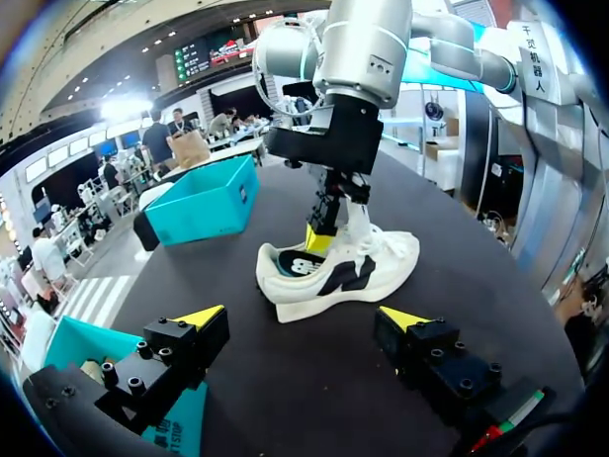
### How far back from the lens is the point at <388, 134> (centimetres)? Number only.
452.5

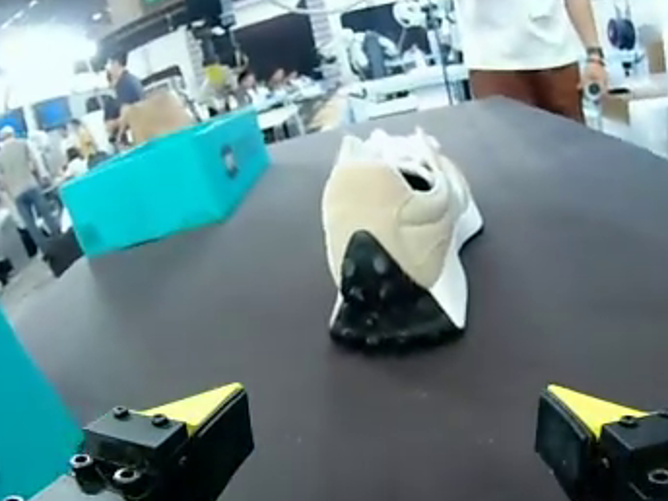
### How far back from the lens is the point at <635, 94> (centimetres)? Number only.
160.4

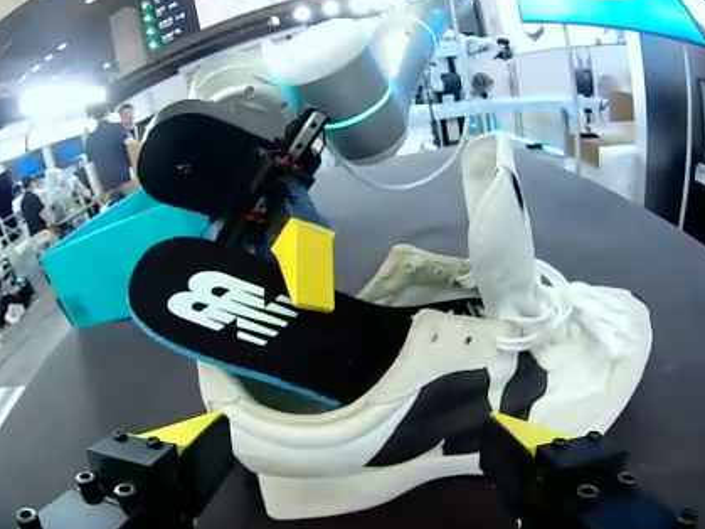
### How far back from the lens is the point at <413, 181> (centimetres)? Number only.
72.2

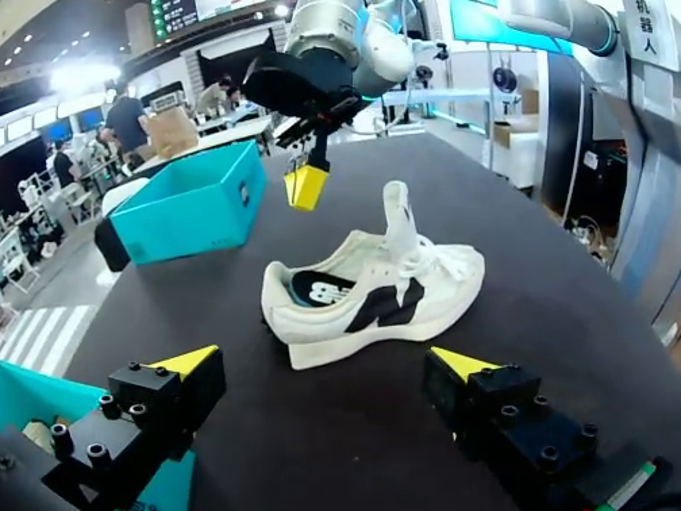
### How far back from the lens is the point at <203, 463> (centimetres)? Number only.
21.9

